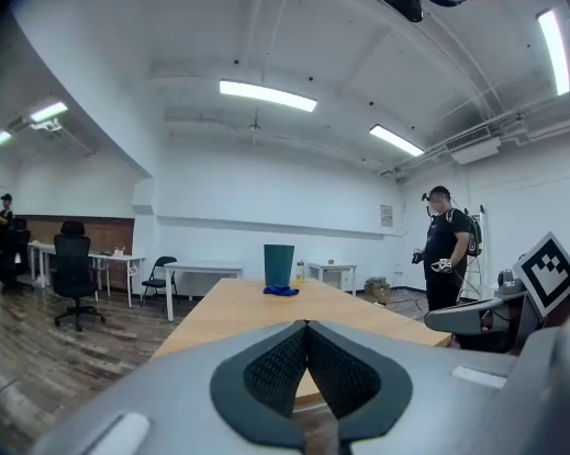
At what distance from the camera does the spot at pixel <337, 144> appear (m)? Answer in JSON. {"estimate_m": 3.19}
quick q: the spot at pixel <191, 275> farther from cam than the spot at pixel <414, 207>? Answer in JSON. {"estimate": false}
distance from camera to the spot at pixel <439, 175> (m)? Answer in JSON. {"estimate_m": 2.88}
